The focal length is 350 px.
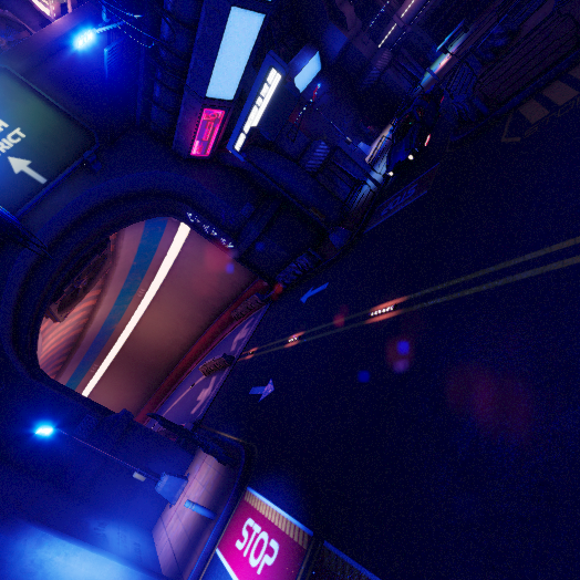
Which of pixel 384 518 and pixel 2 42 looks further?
pixel 2 42

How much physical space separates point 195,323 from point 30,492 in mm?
25615

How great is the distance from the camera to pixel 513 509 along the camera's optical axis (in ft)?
14.2

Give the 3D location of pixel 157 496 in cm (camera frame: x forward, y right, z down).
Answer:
(1606, -599, 943)

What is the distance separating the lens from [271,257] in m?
23.6

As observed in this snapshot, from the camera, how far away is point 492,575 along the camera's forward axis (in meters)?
4.07

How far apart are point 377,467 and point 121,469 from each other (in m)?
13.7

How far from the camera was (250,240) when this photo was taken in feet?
74.1

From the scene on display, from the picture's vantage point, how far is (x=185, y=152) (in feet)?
68.3

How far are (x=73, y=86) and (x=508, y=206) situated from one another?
22.2 m

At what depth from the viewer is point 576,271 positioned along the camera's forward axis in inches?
225

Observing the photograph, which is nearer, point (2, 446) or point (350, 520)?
point (350, 520)

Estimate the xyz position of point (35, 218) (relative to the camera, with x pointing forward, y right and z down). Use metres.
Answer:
(17.47, -12.01, -3.34)

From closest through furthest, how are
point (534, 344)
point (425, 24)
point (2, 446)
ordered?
point (534, 344) < point (2, 446) < point (425, 24)

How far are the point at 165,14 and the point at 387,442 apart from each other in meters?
17.2

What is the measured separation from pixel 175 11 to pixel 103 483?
19574 millimetres

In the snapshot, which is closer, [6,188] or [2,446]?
[2,446]

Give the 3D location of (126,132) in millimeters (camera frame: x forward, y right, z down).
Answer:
(20487, -9045, -8743)

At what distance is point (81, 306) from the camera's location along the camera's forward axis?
32734mm

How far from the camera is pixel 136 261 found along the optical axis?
3182cm

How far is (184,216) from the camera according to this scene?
25527 millimetres

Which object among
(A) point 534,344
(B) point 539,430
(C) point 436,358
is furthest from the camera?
(C) point 436,358

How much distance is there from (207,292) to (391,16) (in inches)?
1087
